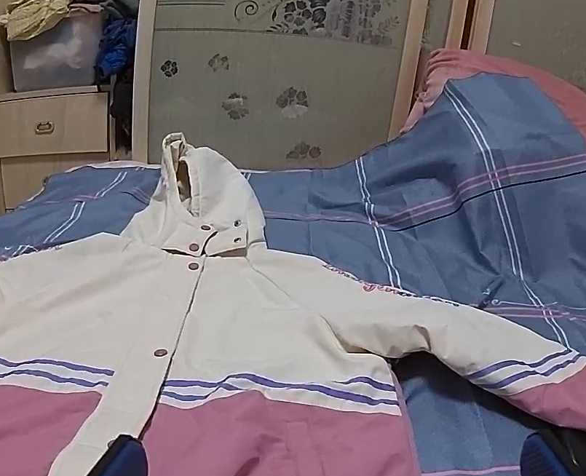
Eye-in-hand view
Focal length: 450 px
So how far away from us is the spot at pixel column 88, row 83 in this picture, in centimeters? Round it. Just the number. 125
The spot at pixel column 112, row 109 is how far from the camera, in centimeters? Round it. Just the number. 125
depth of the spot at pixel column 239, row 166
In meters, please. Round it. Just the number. 1.34
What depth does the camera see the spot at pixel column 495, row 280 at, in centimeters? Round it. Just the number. 73
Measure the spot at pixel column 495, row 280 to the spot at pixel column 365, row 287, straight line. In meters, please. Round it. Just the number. 0.28
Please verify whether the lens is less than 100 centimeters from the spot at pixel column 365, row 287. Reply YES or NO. YES.
